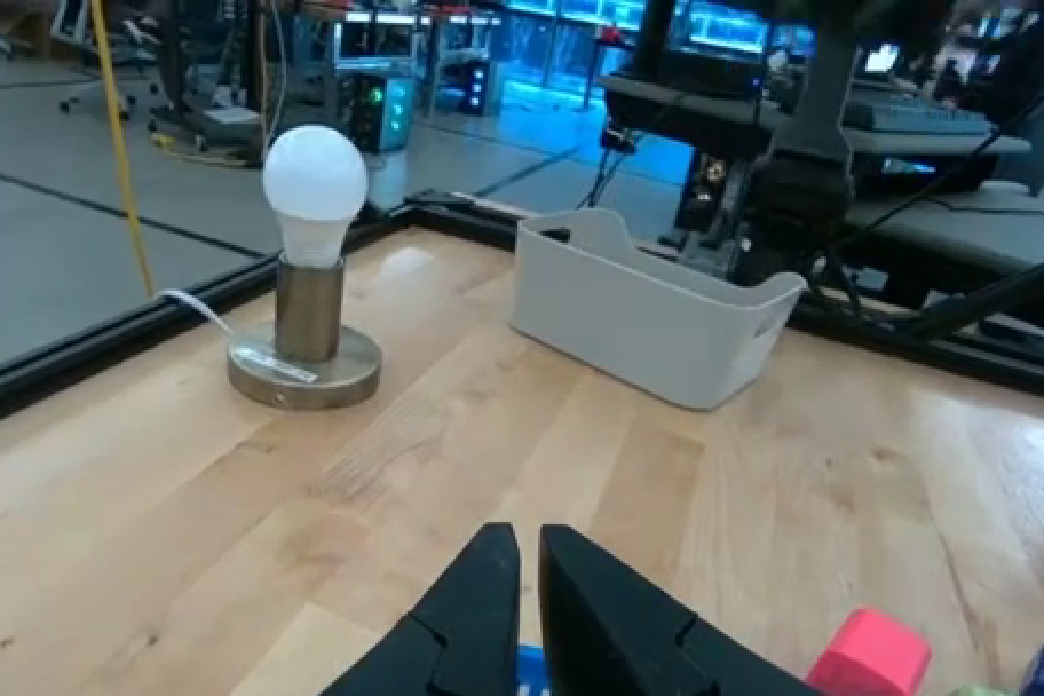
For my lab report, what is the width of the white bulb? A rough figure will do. About 5 centimetres
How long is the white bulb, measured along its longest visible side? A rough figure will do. About 8 centimetres
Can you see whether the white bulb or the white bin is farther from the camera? The white bin
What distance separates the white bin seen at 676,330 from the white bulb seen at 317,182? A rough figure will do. About 25 centimetres
